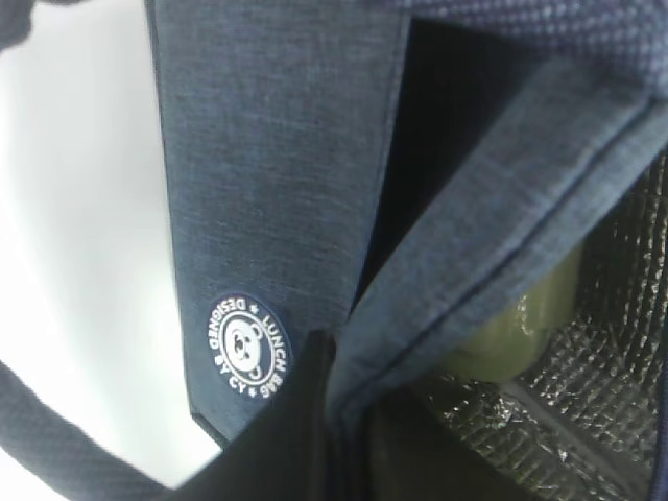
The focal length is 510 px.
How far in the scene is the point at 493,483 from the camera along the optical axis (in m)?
0.06

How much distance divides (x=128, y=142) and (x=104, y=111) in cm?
1.4

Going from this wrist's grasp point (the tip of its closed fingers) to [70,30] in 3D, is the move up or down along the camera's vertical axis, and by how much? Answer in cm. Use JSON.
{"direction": "up", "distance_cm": 10.8}

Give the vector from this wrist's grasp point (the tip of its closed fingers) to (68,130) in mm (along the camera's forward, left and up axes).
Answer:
(72, 101, 73)

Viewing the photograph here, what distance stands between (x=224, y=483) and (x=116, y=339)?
6.87 inches

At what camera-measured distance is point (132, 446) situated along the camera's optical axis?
0.23m

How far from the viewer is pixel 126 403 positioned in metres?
0.23

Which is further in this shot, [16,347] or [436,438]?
[16,347]

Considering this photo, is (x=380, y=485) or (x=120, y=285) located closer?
(x=380, y=485)

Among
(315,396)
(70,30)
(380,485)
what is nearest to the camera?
(380,485)

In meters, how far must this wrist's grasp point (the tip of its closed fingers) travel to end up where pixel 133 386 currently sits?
0.14

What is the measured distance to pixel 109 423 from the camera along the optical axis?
0.23m

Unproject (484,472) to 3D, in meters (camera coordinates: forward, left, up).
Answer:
(0.067, -0.020, -0.031)

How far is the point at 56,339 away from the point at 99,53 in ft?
0.37

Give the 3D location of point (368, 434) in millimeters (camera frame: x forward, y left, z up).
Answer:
(77, -5, -30)

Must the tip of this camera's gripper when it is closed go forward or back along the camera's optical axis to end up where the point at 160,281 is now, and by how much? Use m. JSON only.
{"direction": "forward", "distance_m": 0.102}

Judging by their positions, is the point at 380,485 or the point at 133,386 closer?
the point at 380,485

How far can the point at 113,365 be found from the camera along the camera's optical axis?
22.1 centimetres

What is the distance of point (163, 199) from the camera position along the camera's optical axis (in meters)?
0.21

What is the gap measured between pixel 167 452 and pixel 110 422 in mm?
33

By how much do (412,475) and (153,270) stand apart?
0.18m

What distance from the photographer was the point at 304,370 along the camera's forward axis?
97 millimetres

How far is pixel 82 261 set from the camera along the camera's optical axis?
8.06 inches

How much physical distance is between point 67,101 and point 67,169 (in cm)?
2.5

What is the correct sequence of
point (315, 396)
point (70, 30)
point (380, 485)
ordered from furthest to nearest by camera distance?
point (70, 30) → point (315, 396) → point (380, 485)

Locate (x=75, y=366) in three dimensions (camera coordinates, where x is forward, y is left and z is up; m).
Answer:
(0.213, 0.106, -0.055)

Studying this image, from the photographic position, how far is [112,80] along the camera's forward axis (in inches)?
7.68
